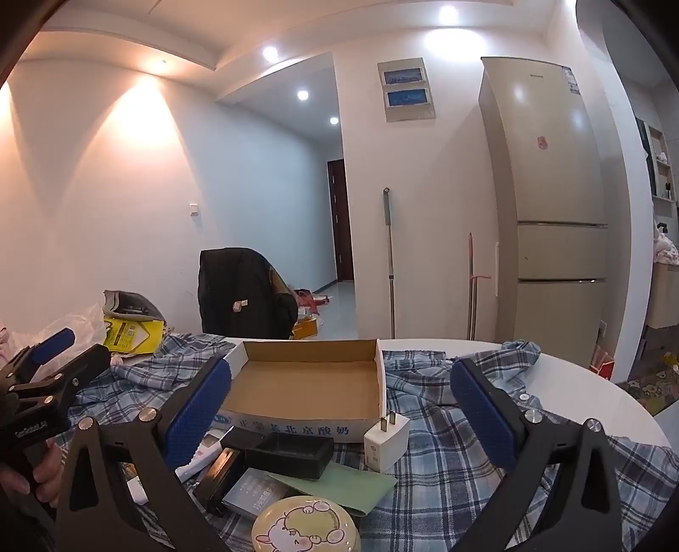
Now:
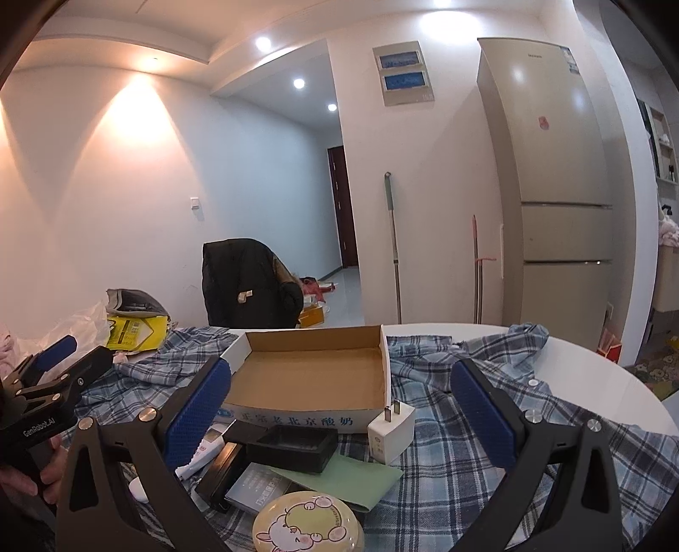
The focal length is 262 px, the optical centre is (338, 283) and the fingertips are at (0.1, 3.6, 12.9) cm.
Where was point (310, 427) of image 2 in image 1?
[307, 436]
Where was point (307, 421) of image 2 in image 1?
[303, 429]
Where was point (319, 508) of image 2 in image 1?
[318, 511]
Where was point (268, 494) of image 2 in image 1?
[266, 499]
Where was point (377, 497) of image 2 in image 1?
[372, 503]
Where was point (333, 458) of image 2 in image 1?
[329, 466]
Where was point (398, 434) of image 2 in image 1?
[393, 444]
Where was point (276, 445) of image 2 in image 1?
[274, 451]
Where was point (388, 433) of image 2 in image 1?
[384, 442]
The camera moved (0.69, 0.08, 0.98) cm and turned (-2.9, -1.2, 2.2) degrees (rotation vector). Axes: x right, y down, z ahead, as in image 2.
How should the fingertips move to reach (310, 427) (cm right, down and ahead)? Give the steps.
In image 1: (307, 436)
Lens distortion: too large to triangulate
Depth by eye ≈ 24.3 cm
Right of the camera ≈ -2.9 cm
Down from the camera ≈ 15.1 cm
Offset = (right, down, depth) - fingertips = (-2.9, 15.1, 24.3) - (0.1, 3.6, 12.9) = (-3.0, 11.5, 11.4) cm
Between the fingers? no
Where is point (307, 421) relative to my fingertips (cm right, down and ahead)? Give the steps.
In image 1: (303, 429)
Lens distortion: too large to triangulate
Depth by eye ≈ 24.3 cm
Right of the camera ≈ -3.2 cm
Down from the camera ≈ 14.3 cm
Offset = (right, down, depth) - fingertips = (-3.2, 14.3, 24.3) - (0.1, 3.6, 12.9) = (-3.3, 10.7, 11.4) cm
Between the fingers? no
